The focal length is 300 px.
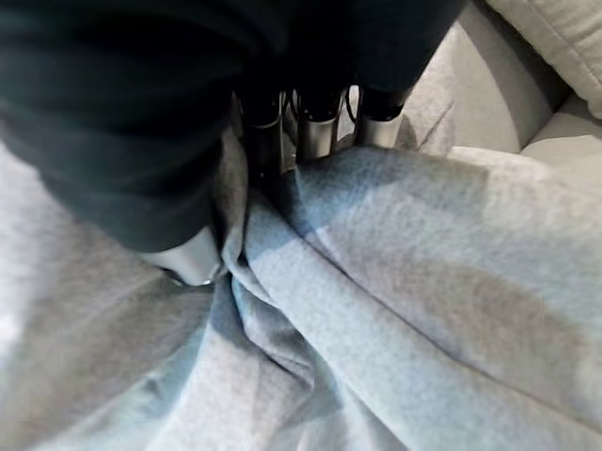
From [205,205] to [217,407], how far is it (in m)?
0.07

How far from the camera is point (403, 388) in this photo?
0.280ft

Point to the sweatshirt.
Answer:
(423, 283)

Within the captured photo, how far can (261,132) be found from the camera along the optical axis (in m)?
0.09

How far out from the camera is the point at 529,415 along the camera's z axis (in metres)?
0.08

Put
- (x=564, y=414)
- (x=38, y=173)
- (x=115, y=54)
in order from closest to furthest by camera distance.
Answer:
(x=115, y=54) → (x=38, y=173) → (x=564, y=414)

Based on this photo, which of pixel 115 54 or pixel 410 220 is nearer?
pixel 115 54

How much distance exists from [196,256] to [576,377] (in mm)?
111

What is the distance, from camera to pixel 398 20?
0.06 meters

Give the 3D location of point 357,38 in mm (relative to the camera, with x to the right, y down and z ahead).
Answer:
(15, -43, 64)

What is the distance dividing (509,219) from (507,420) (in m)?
0.06

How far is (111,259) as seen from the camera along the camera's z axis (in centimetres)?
7.8

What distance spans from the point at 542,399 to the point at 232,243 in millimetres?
98

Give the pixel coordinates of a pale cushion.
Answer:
[554, 37]

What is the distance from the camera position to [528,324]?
0.09 m

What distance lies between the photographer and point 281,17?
0.172 ft

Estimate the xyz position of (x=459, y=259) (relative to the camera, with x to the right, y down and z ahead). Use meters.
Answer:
(0.052, 0.006, 0.090)

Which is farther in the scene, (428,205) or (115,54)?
(428,205)

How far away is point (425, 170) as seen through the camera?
0.303 feet
